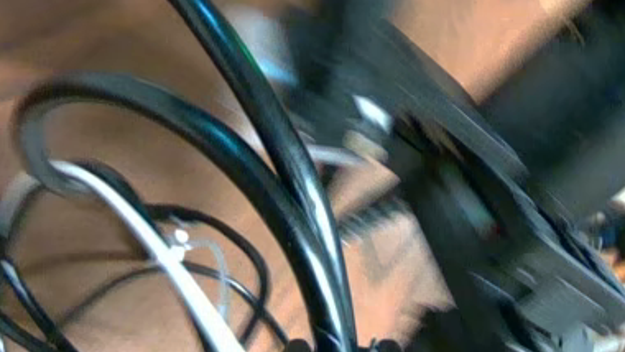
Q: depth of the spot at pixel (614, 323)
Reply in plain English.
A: The z-distance from the camera to the spot at pixel (614, 323) is 0.141 meters.
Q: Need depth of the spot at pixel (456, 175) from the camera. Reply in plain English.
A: From where the picture was taken, the spot at pixel (456, 175) is about 0.142 meters away.
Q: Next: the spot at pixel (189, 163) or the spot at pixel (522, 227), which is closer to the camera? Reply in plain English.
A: Measured from the camera, the closer of the spot at pixel (189, 163) and the spot at pixel (522, 227) is the spot at pixel (522, 227).
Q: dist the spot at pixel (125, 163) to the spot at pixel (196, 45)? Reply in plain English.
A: distance from the spot at pixel (125, 163) to the spot at pixel (196, 45) is roughly 0.093 meters
